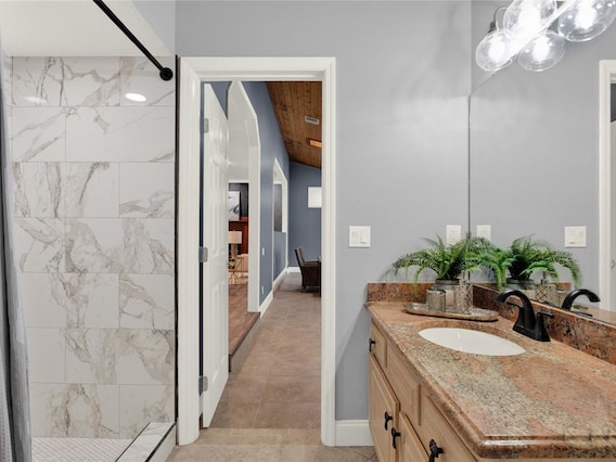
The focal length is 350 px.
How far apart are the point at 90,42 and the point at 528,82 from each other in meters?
2.14

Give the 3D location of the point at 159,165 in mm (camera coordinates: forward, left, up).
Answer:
(1924, 820, 363)

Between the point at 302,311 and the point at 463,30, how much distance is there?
4.09 meters

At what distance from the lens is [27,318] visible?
1932mm

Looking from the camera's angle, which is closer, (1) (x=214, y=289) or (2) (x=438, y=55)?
(2) (x=438, y=55)

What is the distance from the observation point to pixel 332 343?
195 centimetres

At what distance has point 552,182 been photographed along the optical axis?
4.54 feet

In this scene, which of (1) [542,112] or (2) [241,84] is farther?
(2) [241,84]

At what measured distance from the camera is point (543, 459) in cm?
65

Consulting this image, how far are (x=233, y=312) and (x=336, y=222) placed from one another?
3.13m

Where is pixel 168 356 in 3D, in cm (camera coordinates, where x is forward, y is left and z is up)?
(194, 78, -70)

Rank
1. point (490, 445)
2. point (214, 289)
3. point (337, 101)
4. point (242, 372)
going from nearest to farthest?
point (490, 445) → point (337, 101) → point (214, 289) → point (242, 372)

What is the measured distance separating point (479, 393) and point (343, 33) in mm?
1888

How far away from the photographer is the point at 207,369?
7.06 ft

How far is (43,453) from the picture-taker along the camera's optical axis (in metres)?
1.93

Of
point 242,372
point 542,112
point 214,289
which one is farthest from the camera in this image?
point 242,372

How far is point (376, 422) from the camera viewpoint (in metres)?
1.66

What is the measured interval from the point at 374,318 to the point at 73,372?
1720 millimetres

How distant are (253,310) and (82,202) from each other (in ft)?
9.84

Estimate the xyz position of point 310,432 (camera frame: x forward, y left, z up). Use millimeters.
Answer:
(2066, -17, -1203)

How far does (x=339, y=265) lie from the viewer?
6.39 ft

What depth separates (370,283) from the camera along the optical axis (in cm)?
195

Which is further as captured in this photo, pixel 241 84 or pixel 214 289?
pixel 241 84
